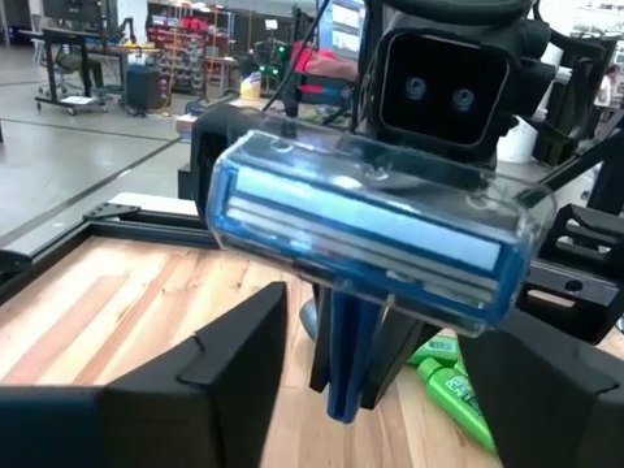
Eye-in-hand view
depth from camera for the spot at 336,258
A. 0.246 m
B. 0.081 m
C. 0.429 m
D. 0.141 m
B.
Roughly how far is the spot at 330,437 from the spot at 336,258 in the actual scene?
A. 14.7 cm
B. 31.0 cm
B.
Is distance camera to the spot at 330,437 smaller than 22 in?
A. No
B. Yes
B.
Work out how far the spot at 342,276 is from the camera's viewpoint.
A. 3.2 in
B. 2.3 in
A.
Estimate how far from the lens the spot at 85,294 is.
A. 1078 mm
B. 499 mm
B.
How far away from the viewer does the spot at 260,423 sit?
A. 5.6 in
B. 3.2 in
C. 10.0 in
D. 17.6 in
B.
